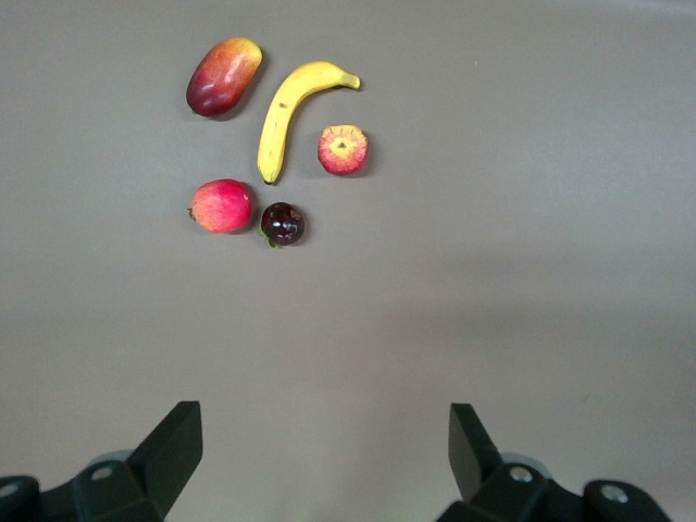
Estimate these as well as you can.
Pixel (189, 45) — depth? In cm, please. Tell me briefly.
Pixel (189, 45) appears at a camera distance of 59.3 centimetres.
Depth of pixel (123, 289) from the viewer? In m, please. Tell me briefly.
Seen from the camera, pixel (123, 289) lies at a depth of 0.646 metres.
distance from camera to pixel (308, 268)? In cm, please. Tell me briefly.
Measured from the camera, pixel (308, 268) is 63.4 centimetres away.
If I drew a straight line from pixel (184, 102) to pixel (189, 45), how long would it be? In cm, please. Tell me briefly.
As the crow flies, pixel (184, 102) to pixel (189, 45) is 8.0 centimetres.
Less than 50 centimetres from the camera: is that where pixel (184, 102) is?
No
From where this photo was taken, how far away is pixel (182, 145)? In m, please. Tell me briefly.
The camera sees pixel (182, 145) at a depth of 0.613 metres.
